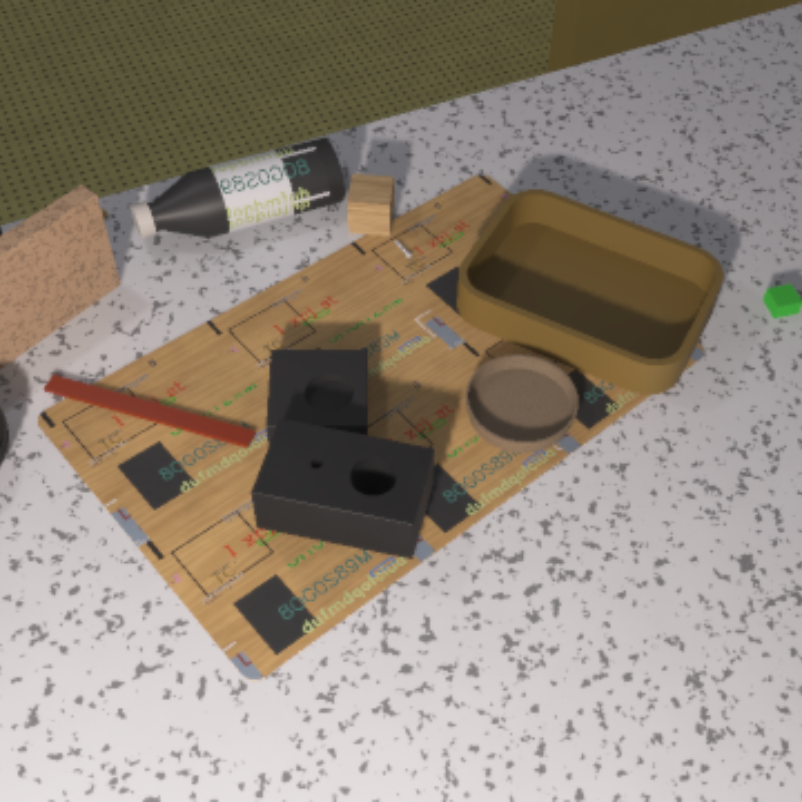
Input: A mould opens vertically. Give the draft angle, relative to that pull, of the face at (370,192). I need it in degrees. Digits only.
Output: 88
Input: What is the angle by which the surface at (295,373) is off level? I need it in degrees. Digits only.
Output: 1
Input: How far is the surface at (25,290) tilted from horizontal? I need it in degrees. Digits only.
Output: 90
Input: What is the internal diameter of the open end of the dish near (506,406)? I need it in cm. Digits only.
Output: 9
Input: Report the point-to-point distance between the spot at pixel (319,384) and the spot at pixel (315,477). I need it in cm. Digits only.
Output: 12
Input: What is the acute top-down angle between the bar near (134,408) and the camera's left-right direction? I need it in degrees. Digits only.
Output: 19
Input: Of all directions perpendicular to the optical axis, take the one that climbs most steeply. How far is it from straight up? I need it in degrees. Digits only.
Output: 52
